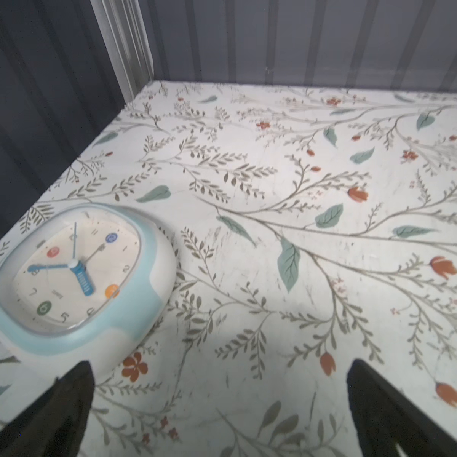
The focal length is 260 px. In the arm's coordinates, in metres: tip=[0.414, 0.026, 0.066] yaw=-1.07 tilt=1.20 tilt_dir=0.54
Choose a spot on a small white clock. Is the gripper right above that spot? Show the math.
Small white clock: pixel (80, 286)
Spot straight below the gripper: (226, 405)
Error right in the image ≈ -0.081 m
Error up in the image ≈ 0.052 m
Image right, in the arm's axes = (cos(yaw), sin(yaw)) = (cos(-1.07), sin(-1.07)) = (0.480, -0.877)
Image up, in the arm's axes = (-sin(yaw), cos(yaw)) = (0.877, 0.480)
Move = error right × image right + error up × image up = -0.081 × (0.480, -0.877) + 0.052 × (0.877, 0.480) = (0.007, 0.096) m
Target = tip + move = (0.414, 0.026) + (0.007, 0.096) = (0.421, 0.122) m
Distance to move = √(0.007² + 0.096²) = 0.096 m
Lined up (within 0.02 m)? 0.096 ≥ 0.02, so no
